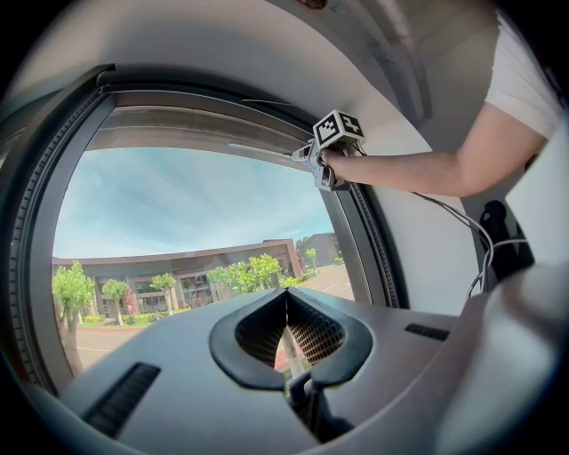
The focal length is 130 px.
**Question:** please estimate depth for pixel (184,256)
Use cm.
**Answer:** 28.8 cm

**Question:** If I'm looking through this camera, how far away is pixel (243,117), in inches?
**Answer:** 15.3 in

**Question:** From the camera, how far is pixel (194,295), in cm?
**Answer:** 27.6 cm

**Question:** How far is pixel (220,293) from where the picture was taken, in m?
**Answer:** 0.307 m

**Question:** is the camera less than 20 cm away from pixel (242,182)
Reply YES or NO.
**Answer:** NO

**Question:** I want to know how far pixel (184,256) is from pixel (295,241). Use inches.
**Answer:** 13.3 in

